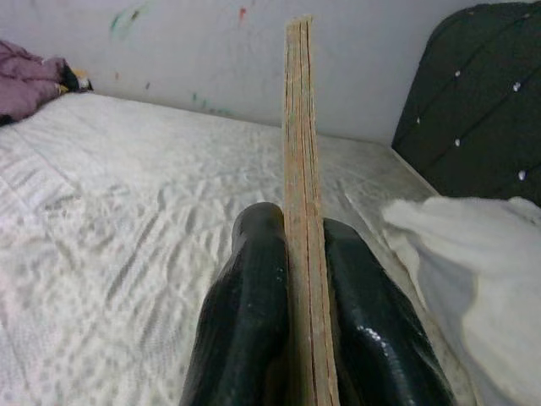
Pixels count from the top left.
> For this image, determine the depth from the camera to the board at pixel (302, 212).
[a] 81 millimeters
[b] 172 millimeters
[a] 81 millimeters
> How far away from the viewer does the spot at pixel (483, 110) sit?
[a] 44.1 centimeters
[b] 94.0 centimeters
[b] 94.0 centimeters
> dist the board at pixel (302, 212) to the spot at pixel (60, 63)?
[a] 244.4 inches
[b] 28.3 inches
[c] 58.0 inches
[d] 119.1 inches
[c] 58.0 inches
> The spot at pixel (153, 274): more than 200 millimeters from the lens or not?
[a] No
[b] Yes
[b] Yes
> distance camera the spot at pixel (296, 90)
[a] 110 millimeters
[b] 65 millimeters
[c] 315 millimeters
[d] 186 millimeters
[a] 110 millimeters
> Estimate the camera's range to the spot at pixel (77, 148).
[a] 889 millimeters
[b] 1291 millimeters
[a] 889 millimeters
